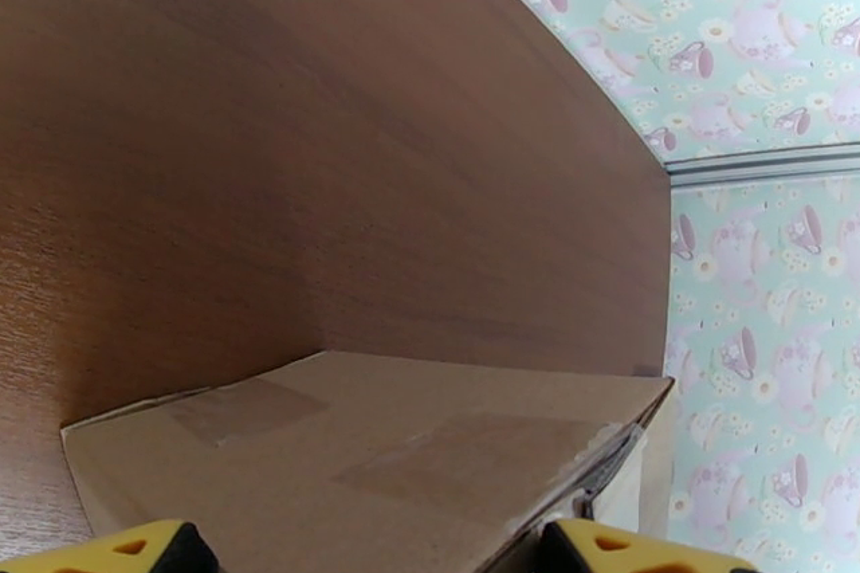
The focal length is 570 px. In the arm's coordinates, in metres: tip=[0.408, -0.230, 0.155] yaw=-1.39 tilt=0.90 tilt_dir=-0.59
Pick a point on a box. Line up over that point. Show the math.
Box: pixel (366, 494)
Where the gripper would land: (387, 542)
Error right in the picture ≈ 0.014 m (as if seen from straight overhead; perspective puts the point's pixel left of the landing spot)
Error up in the picture ≈ 0.003 m
Picture right, in the arm's axes = (cos(yaw), sin(yaw)) = (cos(-1.39), sin(-1.39)) = (0.180, -0.984)
Picture up, in the arm's axes = (-sin(yaw), cos(yaw)) = (0.984, 0.180)
Move = error right × picture right + error up × picture up = 0.014 × (0.180, -0.984) + 0.003 × (0.984, 0.180) = (0.005, -0.013) m
Target = tip + move = (0.408, -0.230) + (0.005, -0.013) = (0.413, -0.243) m
Length of the move = √(0.005² + (-0.013)²) = 0.014 m
Lined up before moving (within 0.02 m)? 0.014 < 0.02, so yes
